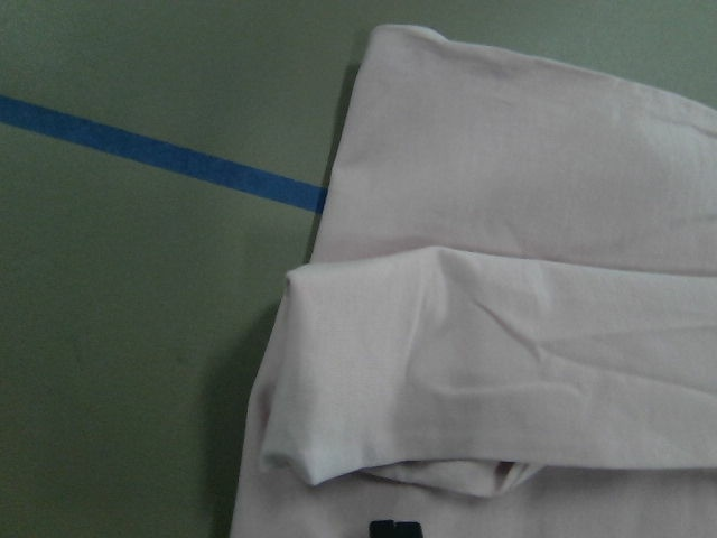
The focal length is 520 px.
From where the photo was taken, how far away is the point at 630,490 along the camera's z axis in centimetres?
17.9

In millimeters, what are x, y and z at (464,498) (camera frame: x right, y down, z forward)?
(35, 74, 171)

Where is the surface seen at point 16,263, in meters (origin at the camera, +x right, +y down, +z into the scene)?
(-0.114, -0.003, 0.173)

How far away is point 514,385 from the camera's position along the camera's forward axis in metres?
0.176

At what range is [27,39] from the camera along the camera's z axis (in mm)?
192

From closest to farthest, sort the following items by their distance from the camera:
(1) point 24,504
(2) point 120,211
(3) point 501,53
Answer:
(1) point 24,504 → (2) point 120,211 → (3) point 501,53

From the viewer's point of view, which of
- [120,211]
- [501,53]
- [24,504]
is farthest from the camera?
[501,53]

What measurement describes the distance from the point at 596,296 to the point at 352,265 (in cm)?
9.1

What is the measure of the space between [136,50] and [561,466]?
0.215 metres

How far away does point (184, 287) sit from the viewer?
0.178 meters

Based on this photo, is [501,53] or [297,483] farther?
[501,53]

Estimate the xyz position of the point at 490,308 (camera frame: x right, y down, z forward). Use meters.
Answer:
(0.045, 0.013, 0.180)

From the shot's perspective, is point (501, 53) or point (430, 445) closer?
point (430, 445)

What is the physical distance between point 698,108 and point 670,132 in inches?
0.76

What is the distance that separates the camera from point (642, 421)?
7.08 inches

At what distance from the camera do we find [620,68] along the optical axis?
0.722 ft

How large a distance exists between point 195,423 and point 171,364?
0.020m

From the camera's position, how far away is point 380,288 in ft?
0.557

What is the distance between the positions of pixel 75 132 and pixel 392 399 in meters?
0.145

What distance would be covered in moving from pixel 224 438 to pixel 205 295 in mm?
48

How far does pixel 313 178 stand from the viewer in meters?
0.192

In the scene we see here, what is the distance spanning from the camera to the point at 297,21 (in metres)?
0.207
